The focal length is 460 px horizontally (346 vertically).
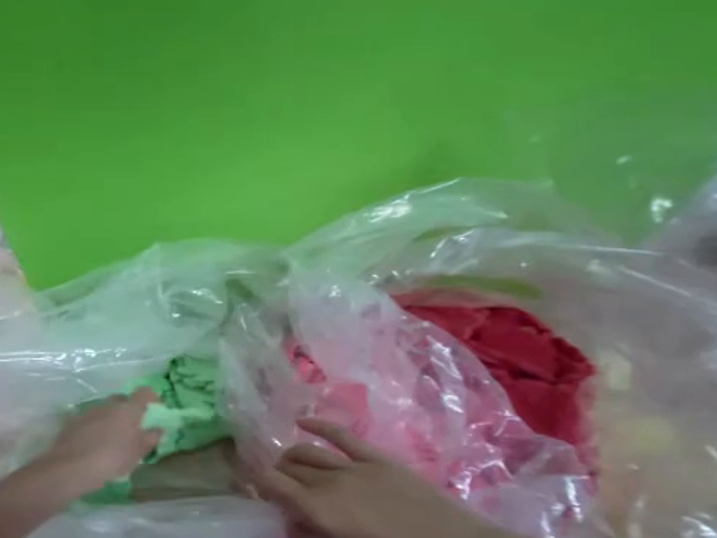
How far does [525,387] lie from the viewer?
42.7 cm

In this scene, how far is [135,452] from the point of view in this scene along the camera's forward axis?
0.266 m

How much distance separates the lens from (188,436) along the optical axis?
35.5 centimetres

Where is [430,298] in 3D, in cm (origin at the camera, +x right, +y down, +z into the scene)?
(6.0, 3.8, 51.2)

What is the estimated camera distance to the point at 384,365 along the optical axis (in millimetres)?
316

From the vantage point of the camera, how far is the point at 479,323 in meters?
0.494

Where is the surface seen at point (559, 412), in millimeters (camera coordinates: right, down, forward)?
(138, 142, 418)

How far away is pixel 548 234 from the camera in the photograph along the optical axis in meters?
0.383

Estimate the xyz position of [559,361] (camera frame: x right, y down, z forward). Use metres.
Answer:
(0.150, 0.104, 0.475)

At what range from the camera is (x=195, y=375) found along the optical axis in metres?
0.403

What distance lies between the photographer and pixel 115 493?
300 mm

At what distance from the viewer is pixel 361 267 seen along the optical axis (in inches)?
12.78
